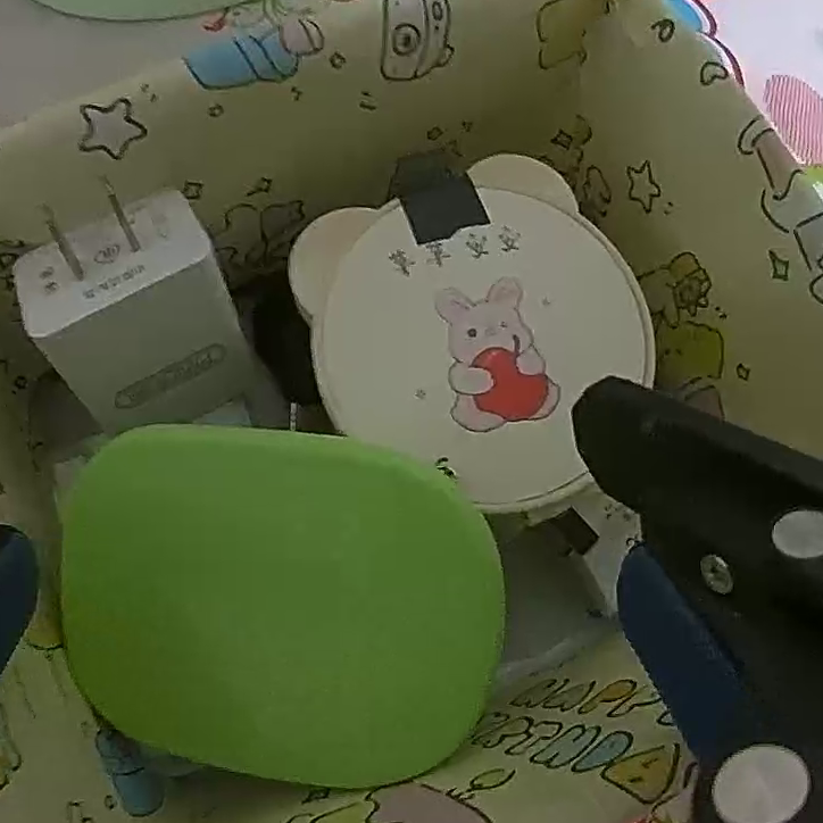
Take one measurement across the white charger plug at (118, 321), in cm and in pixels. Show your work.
Physical span ~ 3.8 cm
Edge pixels: (47, 359), (219, 270)
Apparent span = sqrt((219 - 47)**2 + (359 - 270)**2) = 194 px
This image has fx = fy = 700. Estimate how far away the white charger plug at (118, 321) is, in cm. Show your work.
Depth = focal length * physical span / apparent span = 700 * 3.8 / 194 = 13.7 cm
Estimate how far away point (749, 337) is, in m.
0.15
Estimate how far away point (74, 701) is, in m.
0.13
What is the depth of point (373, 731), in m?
0.12
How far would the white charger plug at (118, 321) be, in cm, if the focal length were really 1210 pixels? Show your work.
Depth = focal length * physical span / apparent span = 1210 * 3.8 / 194 = 23.7 cm
